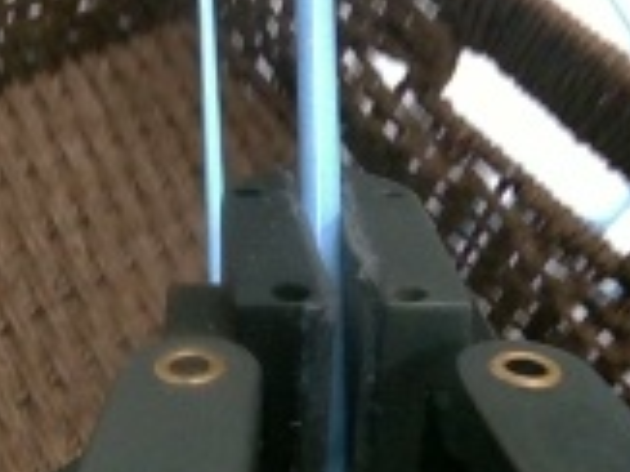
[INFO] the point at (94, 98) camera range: 33.0 cm
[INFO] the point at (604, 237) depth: 24.7 cm
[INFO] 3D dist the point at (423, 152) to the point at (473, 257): 3.9 cm
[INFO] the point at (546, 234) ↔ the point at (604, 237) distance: 1.8 cm
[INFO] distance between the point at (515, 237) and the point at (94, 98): 17.0 cm
